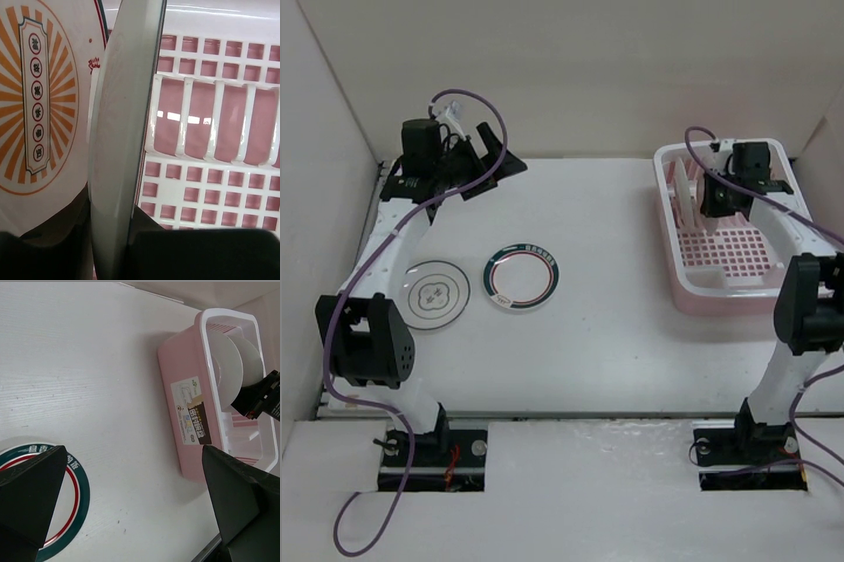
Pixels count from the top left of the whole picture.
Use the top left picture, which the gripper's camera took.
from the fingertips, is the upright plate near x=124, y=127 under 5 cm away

no

